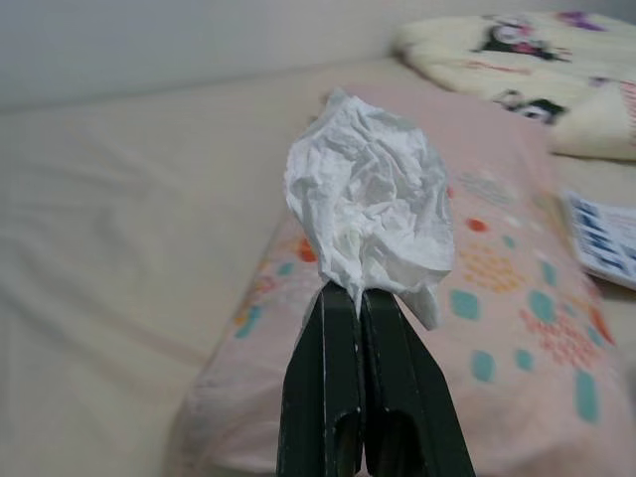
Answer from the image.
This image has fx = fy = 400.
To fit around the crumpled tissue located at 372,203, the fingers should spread 5.3 centimetres.
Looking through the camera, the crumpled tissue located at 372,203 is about 12.0 centimetres away.
